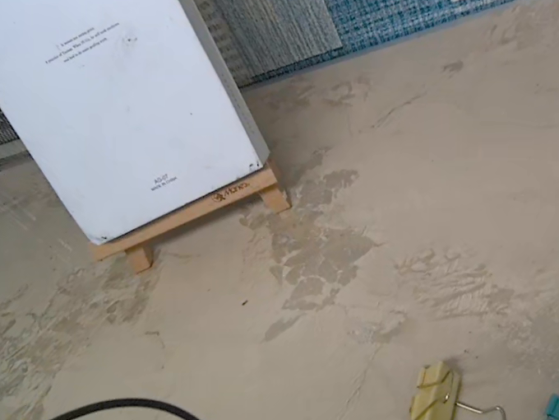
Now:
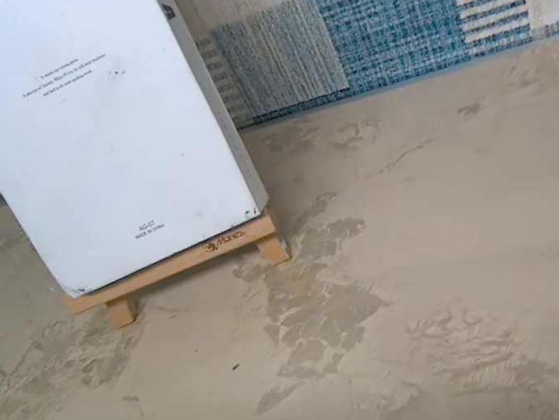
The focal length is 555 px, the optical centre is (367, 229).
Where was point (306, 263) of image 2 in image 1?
[305, 211]
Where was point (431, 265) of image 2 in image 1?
[416, 210]
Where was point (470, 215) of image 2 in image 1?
[452, 164]
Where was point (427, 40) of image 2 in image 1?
[415, 0]
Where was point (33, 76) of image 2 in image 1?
[54, 44]
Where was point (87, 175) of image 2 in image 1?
[106, 133]
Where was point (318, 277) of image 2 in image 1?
[316, 223]
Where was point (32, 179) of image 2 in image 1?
[56, 138]
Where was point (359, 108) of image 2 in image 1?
[352, 66]
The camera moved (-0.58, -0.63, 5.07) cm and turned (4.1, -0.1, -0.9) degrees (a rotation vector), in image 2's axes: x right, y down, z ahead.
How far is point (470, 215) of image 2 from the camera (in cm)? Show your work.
In image 1: (452, 164)
Lens distortion: small
Without the rotation = (452, 164) rotated by (-4.1, 0.1, 0.9) degrees = (453, 205)
Parallax in x = 453 - 470 = -17 px
Pixels from centre = 453 - 367 = 86 px
Depth = (focal length · move right - pixels from centre · move ahead) / parallax = (555 · (-0.58) - 86 · 5.07) / (-17) = (-321.9 - 436.02) / (-17) = -757.92 / (-17) = 44.6 cm
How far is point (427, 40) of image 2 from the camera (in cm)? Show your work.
In image 1: (415, 0)
Lens distortion: small, but non-square pixels can throw off triangulation
Depth ≈ 61.6 cm
